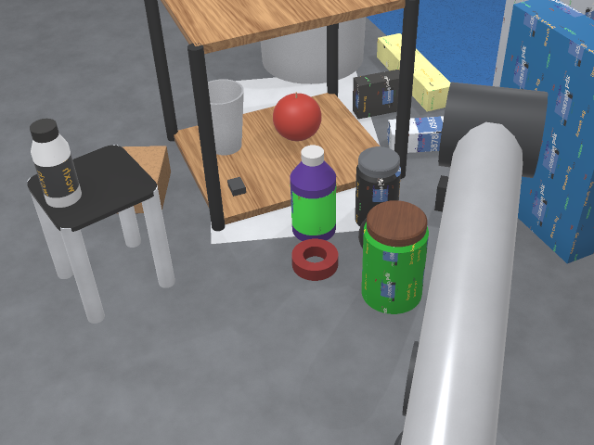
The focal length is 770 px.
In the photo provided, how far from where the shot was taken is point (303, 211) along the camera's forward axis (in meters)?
1.052

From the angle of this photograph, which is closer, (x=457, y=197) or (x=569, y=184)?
(x=457, y=197)

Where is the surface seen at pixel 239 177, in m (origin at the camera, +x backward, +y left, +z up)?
(-1.166, 0.087, 0.068)

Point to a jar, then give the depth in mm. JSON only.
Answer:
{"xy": [376, 180], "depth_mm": 1033}

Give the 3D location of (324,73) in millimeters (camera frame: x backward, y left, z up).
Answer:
(-1397, -49, 270)

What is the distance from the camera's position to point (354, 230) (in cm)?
110.4

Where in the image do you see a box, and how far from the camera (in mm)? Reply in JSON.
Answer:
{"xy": [375, 94], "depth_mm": 1293}

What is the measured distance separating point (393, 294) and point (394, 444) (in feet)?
0.673

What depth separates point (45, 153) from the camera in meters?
0.855

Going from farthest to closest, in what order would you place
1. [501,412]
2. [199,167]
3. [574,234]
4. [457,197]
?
[199,167]
[574,234]
[501,412]
[457,197]

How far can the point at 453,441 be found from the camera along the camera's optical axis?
439 millimetres

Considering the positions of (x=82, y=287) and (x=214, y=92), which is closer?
(x=82, y=287)

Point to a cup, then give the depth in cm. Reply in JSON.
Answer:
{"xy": [226, 115], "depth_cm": 117.2}

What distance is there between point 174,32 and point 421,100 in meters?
0.559

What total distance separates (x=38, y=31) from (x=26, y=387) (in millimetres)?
948

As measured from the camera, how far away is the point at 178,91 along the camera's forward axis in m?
1.407

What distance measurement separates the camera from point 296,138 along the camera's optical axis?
1.225 metres

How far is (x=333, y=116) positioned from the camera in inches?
51.33

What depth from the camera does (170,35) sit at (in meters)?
1.573

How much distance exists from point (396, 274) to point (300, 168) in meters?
0.204
